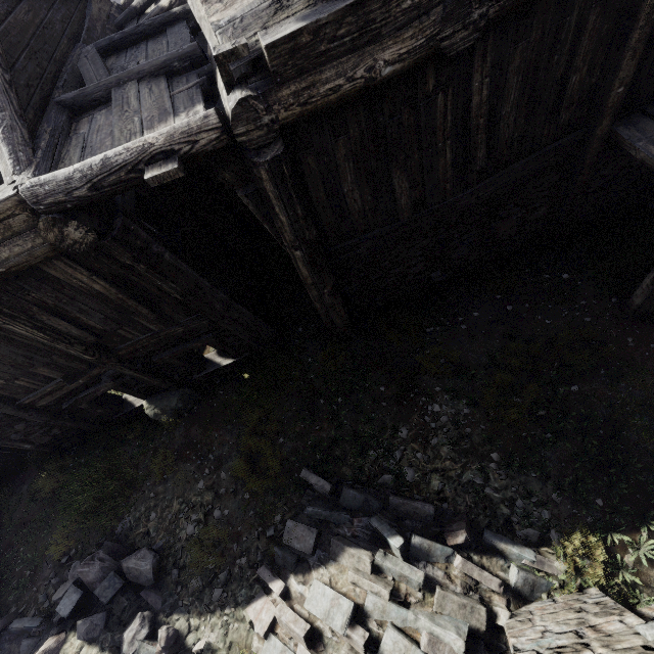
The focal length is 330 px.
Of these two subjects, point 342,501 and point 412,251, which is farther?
point 412,251

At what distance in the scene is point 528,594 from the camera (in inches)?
176

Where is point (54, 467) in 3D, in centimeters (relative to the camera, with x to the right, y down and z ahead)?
(-693, 358, 832)

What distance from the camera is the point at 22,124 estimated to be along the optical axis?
406 centimetres

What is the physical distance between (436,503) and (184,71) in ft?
25.5

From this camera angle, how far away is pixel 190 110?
426 centimetres

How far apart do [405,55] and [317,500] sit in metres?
6.47

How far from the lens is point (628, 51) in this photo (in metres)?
4.24

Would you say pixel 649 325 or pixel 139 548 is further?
pixel 139 548

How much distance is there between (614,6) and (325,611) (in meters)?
8.43

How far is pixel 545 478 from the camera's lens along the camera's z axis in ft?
16.8

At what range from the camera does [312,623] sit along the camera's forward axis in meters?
4.59

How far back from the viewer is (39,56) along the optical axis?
5.07 meters

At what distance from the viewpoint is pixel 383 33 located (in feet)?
11.4

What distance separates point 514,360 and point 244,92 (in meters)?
5.89

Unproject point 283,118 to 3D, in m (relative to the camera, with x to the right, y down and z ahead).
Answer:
(-0.51, -2.44, 3.82)

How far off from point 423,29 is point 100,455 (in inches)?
405

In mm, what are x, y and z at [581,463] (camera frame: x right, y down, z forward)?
(3984, 2132, 5109)

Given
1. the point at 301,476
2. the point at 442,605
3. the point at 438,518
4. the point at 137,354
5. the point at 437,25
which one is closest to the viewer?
the point at 437,25

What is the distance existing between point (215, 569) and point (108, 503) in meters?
3.13

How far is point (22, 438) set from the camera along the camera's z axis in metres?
7.86

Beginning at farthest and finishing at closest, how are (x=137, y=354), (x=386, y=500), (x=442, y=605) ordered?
(x=137, y=354) → (x=386, y=500) → (x=442, y=605)
